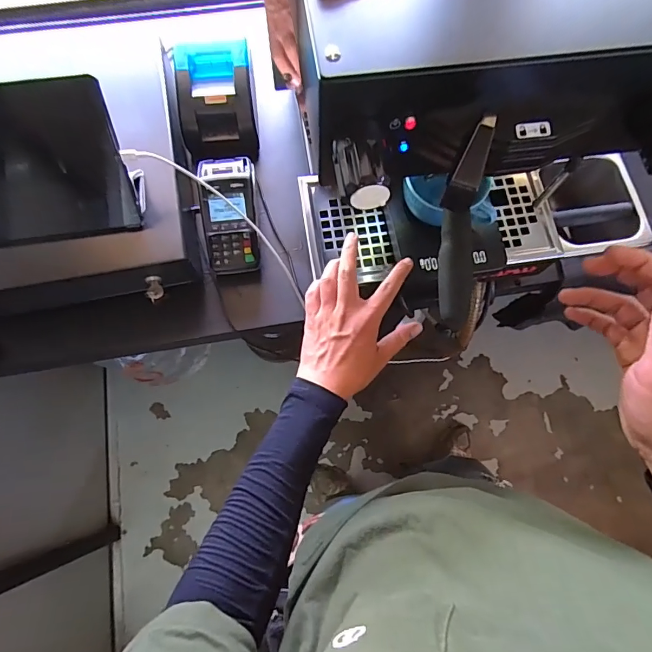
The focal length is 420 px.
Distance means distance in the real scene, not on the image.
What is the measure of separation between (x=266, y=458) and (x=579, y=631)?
0.27m

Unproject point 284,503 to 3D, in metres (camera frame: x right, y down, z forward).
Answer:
(-0.038, 0.161, 0.385)

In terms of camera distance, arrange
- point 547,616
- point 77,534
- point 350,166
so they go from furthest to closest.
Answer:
1. point 77,534
2. point 350,166
3. point 547,616

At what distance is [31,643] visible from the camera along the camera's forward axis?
95.3cm

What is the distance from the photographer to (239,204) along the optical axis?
60.5 cm

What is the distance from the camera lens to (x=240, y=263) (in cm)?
60.4

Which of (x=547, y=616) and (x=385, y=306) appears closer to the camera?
(x=547, y=616)

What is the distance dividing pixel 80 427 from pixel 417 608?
132.5cm

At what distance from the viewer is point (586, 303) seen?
366 millimetres

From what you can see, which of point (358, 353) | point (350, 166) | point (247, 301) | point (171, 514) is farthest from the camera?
point (171, 514)

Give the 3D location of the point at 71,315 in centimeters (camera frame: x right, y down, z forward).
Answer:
(-38.5, -1.5, 63.9)

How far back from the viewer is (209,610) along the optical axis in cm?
33.1

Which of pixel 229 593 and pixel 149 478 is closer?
pixel 229 593

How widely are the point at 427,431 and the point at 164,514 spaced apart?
0.94 m

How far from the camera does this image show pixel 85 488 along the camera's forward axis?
4.132ft

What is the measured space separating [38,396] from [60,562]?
1.381 feet

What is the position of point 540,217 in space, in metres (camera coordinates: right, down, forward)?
(0.282, -0.142, 0.558)

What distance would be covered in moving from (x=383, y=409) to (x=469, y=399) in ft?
1.04

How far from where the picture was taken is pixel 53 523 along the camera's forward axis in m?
1.07

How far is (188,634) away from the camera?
11.97 inches

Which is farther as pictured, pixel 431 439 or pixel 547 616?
pixel 431 439

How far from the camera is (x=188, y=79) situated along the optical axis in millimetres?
626

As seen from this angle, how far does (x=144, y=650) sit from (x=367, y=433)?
4.076 feet
